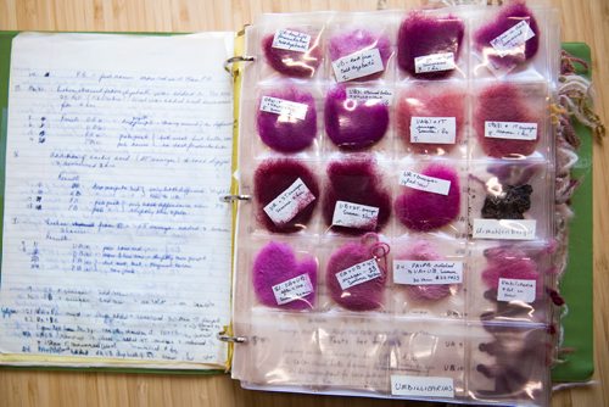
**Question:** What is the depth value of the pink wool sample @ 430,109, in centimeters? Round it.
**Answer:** 51 cm.

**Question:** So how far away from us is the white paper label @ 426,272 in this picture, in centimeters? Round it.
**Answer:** 50 cm.

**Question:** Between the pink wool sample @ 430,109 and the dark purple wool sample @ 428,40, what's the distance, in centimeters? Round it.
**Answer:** 5 cm.

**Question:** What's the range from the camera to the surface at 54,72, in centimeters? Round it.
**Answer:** 56 cm.

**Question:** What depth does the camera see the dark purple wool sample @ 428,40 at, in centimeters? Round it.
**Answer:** 51 cm.

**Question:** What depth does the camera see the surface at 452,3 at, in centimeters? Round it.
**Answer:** 52 cm.

